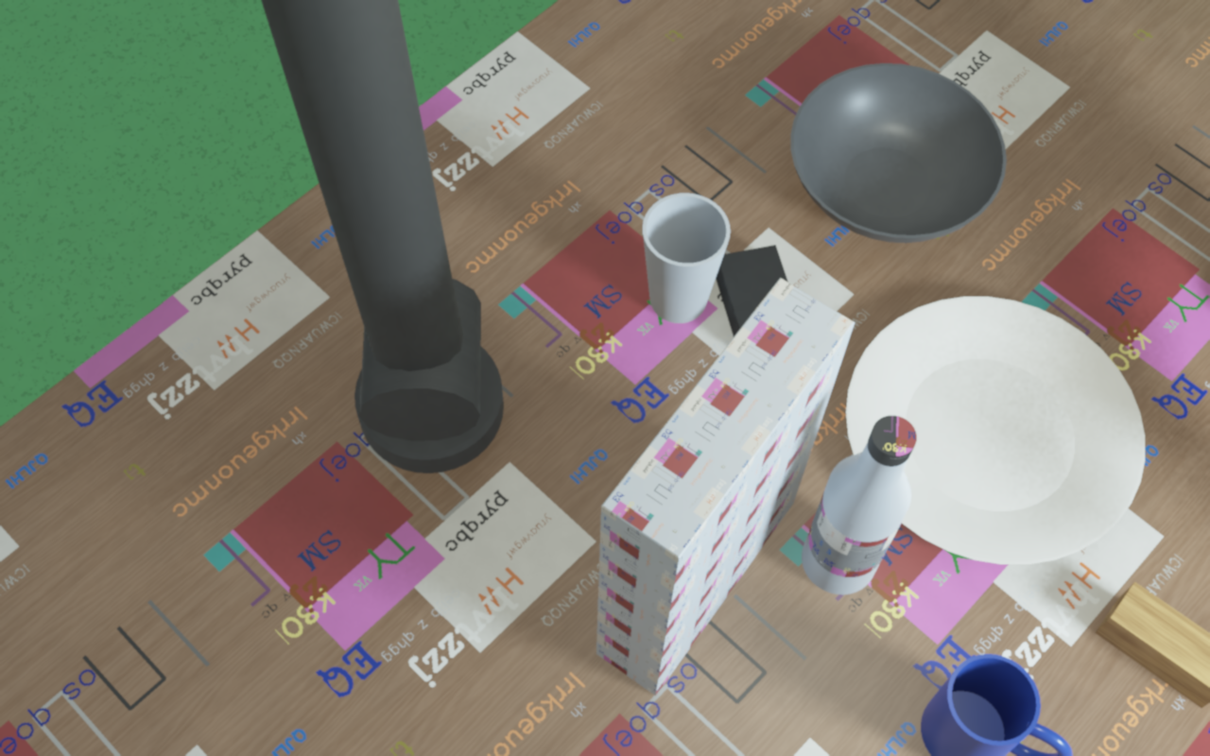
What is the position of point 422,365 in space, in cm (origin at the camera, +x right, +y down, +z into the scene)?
(-13.6, -0.9, 107.4)

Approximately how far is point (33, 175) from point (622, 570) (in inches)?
67.04

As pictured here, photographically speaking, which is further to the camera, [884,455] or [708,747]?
[708,747]

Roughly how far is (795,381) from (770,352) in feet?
0.082

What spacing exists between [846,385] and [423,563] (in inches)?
15.26

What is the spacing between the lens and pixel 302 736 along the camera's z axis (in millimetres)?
1086

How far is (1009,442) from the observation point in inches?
47.44

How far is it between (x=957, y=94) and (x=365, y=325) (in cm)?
60.6

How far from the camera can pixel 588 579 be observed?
45.18 inches

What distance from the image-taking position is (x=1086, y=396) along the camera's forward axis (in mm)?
1219

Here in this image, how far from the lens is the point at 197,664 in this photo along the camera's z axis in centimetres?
111.1

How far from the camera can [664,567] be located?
869mm

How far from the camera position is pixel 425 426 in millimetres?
1130

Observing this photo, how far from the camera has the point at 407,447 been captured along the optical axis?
3.807 feet

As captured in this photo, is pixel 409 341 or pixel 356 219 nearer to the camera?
pixel 356 219

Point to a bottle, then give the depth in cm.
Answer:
[860, 509], 101.2 cm

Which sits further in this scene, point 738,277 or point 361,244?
point 738,277

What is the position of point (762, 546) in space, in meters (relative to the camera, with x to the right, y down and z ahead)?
(0.127, 0.136, 1.161)

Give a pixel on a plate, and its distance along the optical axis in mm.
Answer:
(1003, 428), 1211 mm
